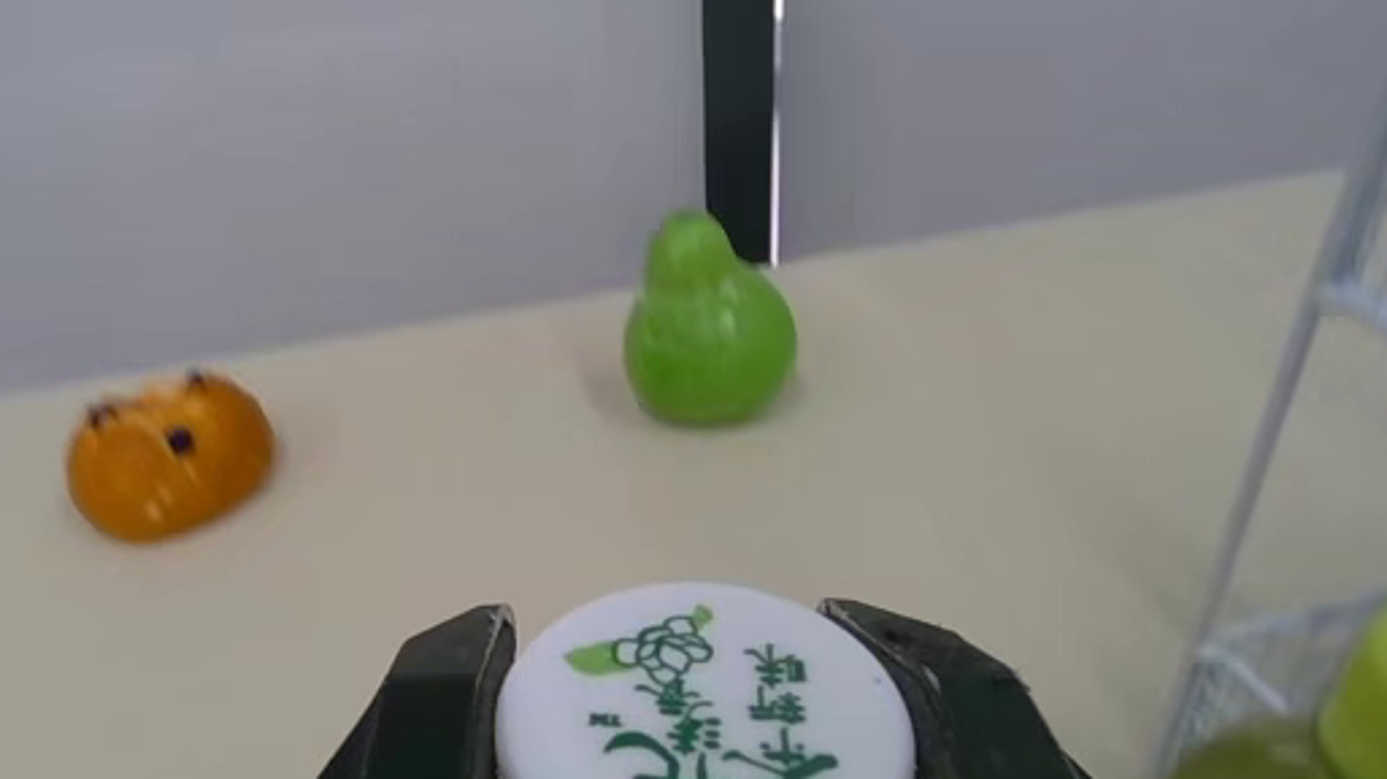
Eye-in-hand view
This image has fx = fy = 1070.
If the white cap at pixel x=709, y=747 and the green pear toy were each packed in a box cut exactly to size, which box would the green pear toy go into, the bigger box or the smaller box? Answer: The bigger box.
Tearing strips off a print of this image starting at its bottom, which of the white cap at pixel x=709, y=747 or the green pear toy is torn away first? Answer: The white cap.
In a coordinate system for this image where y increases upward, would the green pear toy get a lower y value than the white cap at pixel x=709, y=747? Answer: No.
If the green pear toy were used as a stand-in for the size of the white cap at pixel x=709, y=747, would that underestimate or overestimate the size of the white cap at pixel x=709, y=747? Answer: Overestimate.
